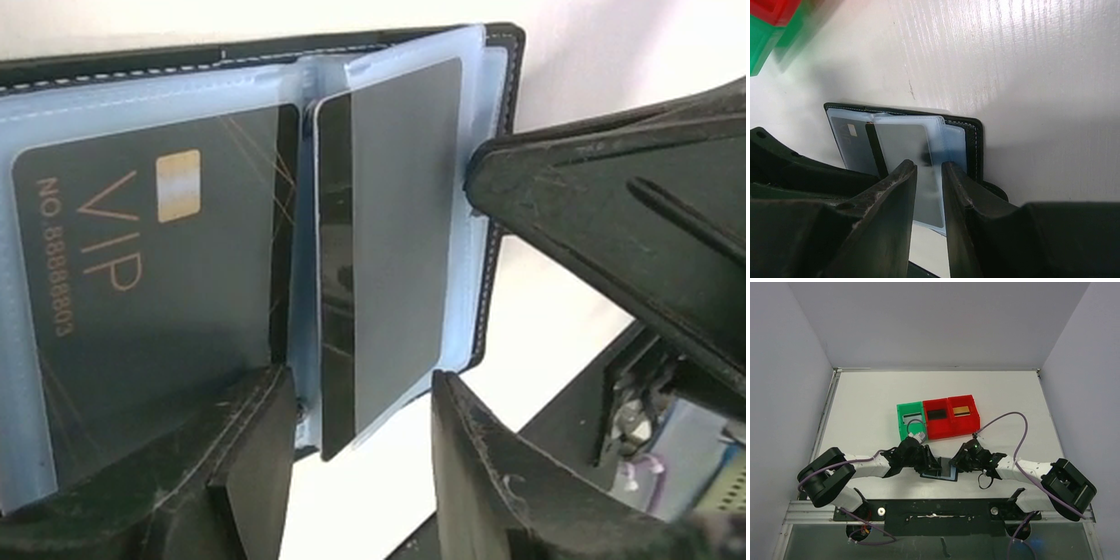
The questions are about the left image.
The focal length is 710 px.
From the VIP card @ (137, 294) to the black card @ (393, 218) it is 0.067 meters.
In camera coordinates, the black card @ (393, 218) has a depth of 0.167 meters.
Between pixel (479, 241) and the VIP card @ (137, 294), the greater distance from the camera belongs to pixel (479, 241).
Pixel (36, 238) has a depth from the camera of 0.102 meters.
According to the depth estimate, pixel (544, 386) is 0.303 meters from the camera.
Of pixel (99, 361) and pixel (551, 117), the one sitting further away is pixel (551, 117).
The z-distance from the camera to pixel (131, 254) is 0.115 meters.
